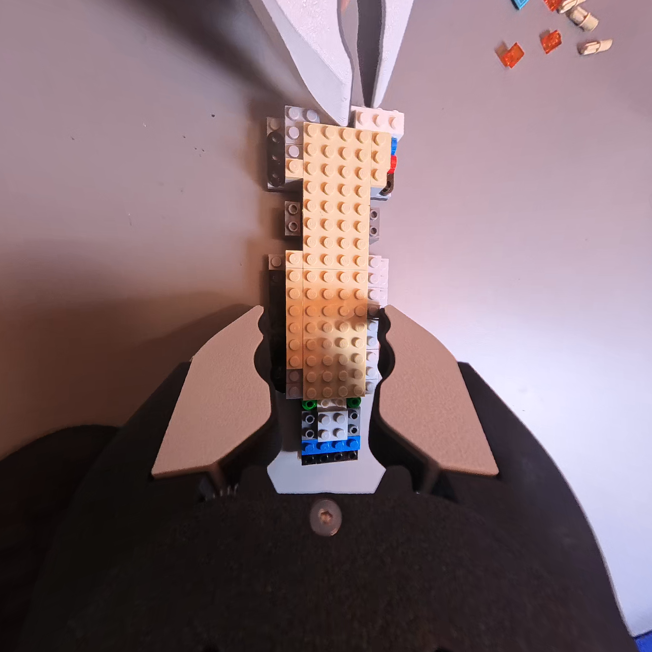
### Along the viewing direction, how far away is the point at (216, 137)?
[a] 13.4 centimetres
[b] 62.9 centimetres
[c] 29.0 centimetres
[a] 13.4 centimetres

### In this photo, does the point at (399, 270) lie less than 30 centimetres from the point the shot was taken from?
[a] No
[b] Yes
[b] Yes

### The point at (240, 232) is how far from the camera?
[a] 10.0 centimetres
[b] 7.1 centimetres
[c] 14.0 centimetres
[d] 19.7 centimetres
[c] 14.0 centimetres

